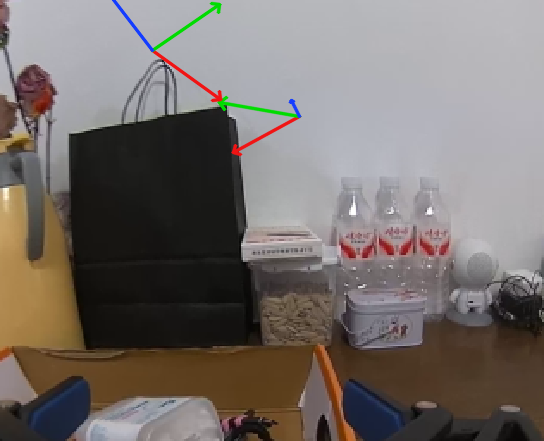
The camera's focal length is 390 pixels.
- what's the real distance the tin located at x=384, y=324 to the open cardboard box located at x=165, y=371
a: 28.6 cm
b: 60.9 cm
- a
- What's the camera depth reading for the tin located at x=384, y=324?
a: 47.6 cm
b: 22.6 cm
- a
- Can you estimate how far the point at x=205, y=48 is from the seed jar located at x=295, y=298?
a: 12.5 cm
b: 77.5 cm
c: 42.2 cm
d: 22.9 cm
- c
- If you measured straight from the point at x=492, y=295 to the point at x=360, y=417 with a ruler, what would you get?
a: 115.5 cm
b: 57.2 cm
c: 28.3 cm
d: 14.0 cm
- b
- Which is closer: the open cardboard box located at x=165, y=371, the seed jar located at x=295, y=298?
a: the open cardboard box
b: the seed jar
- a
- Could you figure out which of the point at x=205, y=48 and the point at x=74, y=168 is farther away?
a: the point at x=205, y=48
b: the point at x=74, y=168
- a
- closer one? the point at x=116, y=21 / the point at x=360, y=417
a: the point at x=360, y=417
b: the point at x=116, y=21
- a
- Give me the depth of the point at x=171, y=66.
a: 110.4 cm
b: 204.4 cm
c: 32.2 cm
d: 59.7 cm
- d
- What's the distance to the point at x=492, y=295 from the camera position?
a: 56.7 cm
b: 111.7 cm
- a
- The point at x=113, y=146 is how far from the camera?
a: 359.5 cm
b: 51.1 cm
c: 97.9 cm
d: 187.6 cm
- b
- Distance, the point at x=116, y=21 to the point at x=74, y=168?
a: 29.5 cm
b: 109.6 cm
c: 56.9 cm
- a
